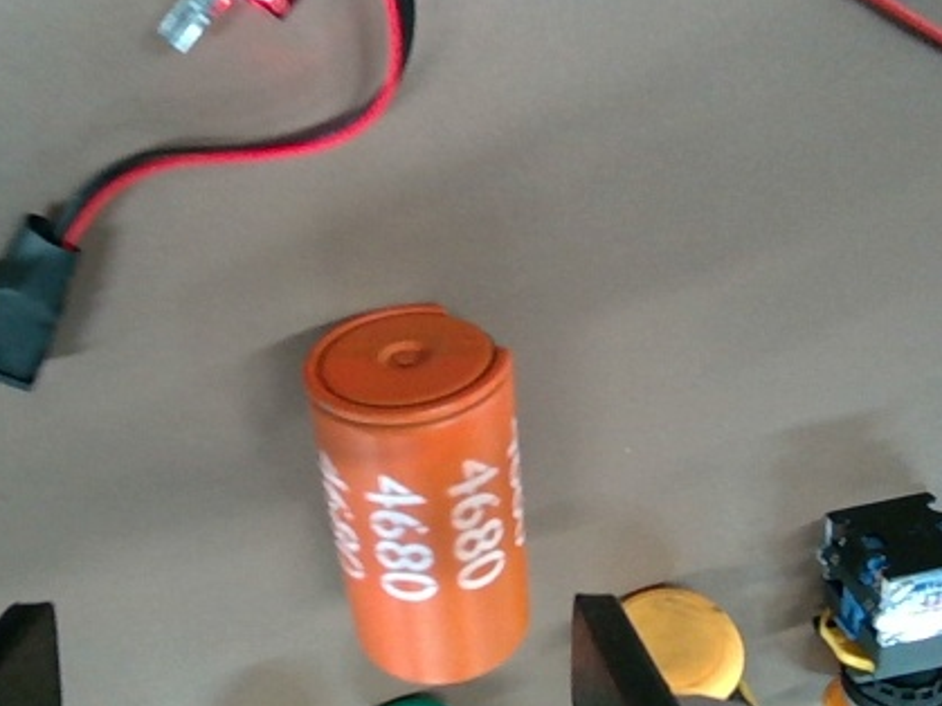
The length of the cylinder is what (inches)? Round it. Best guess, 4 inches.
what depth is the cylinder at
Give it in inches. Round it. About 7 inches.
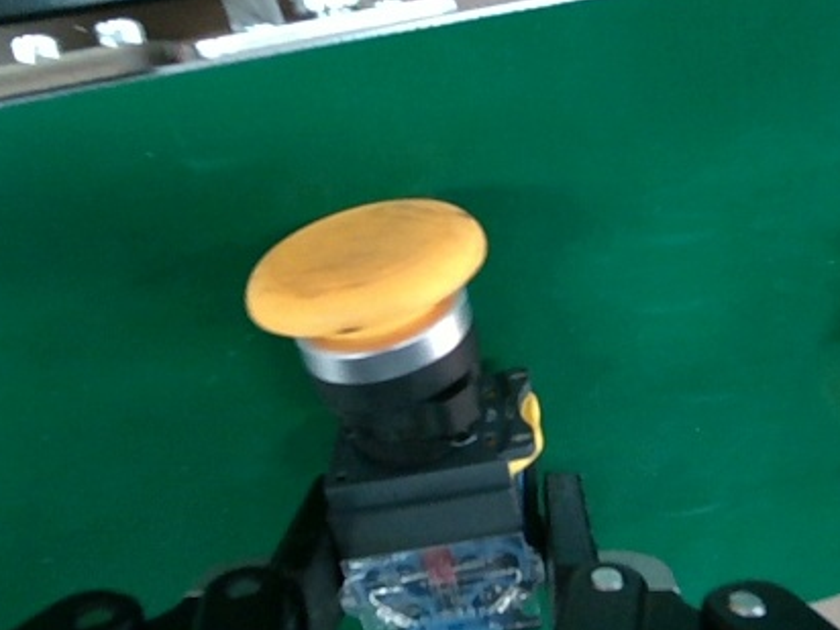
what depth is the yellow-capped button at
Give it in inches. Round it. About 5 inches.
